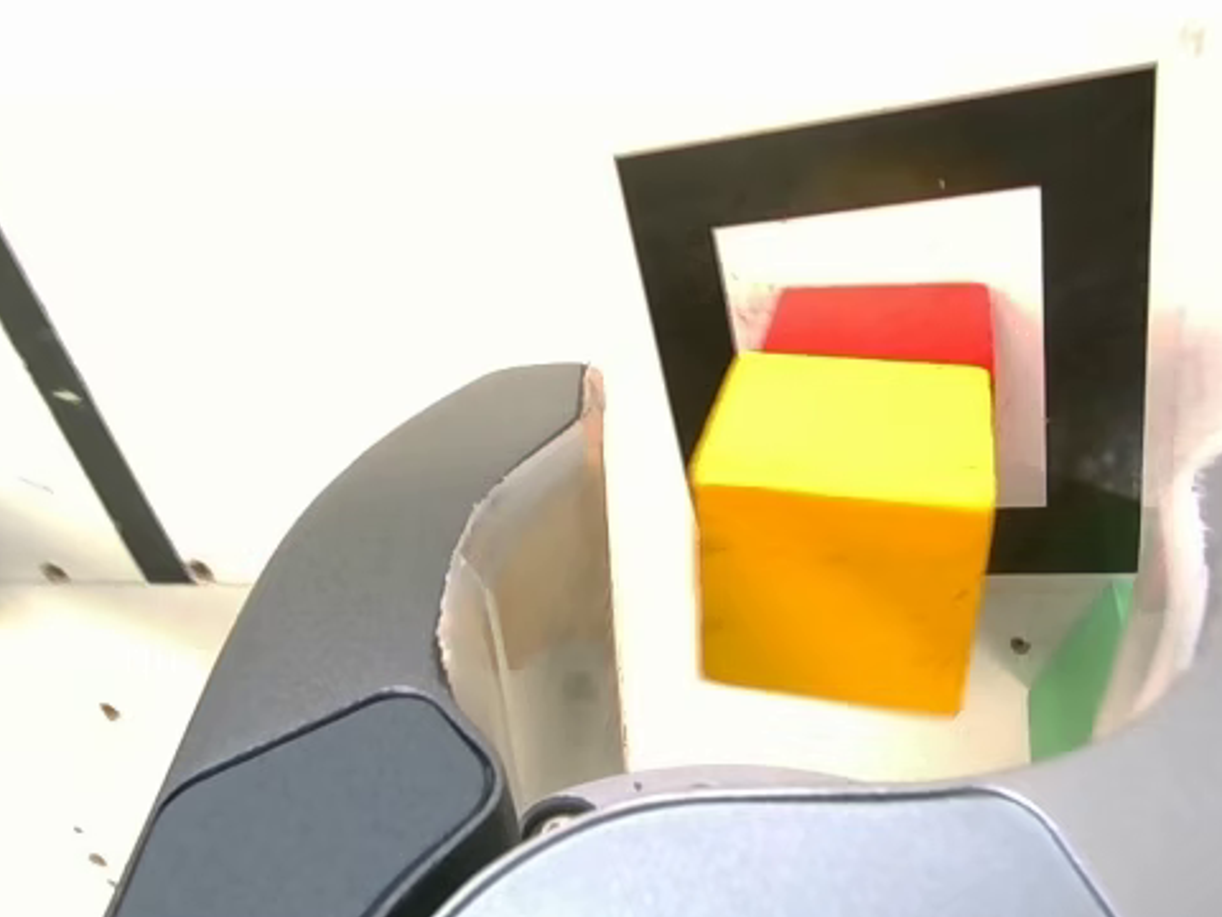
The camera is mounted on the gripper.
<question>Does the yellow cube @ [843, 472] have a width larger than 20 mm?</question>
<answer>Yep</answer>
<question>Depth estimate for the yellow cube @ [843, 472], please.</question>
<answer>Estimated at 13.8 cm.</answer>
